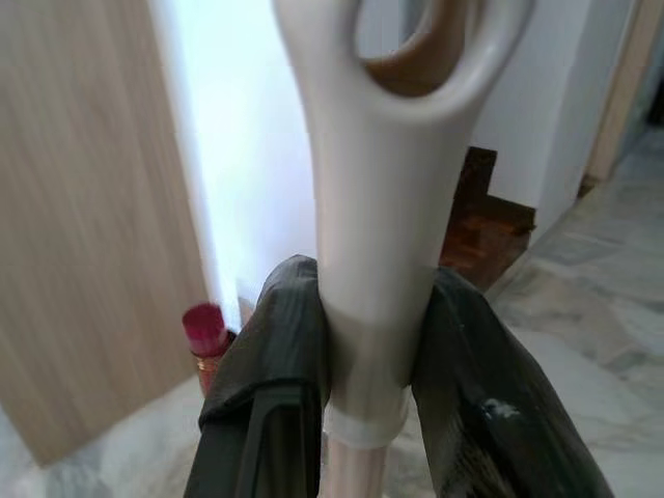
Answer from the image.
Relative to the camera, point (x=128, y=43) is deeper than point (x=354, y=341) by 0.758 metres.
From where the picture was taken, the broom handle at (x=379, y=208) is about 0.061 metres away.
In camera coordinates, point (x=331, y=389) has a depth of 0.086 metres.
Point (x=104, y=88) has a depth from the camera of 0.832 metres.
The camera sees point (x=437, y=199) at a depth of 0.067 metres.
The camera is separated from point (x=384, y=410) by 0.091 metres.
